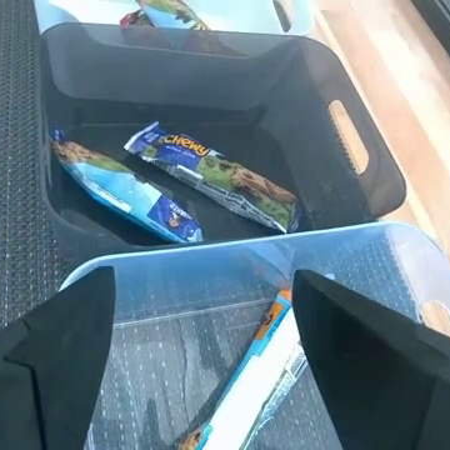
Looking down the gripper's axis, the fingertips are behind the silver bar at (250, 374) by 0.078m.
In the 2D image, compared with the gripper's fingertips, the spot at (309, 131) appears higher.
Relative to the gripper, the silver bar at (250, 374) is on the right.
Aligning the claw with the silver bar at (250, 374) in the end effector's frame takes 0.033m right and 0.094m down.
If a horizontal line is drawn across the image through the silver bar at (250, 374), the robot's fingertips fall above it.
